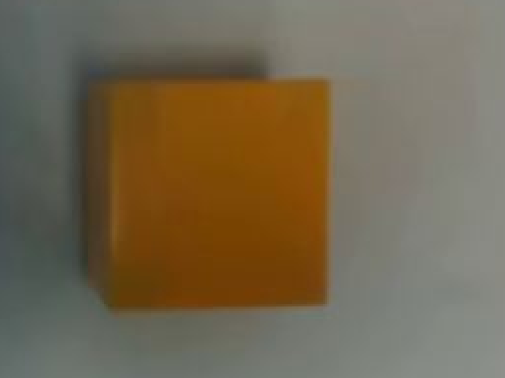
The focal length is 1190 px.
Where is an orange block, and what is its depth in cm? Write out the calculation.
Location: (208, 171)
Opposite edges: (87, 194), (327, 194)
Apparent size = 327 - 87 = 240 px
Real size ≈ 4.9 cm
Depth = focal length * real size / apparent size = 1190 * 4.9 / 240 = 24.3 cm
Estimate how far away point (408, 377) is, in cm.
27.8
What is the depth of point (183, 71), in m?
0.261
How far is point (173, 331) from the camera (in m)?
0.270
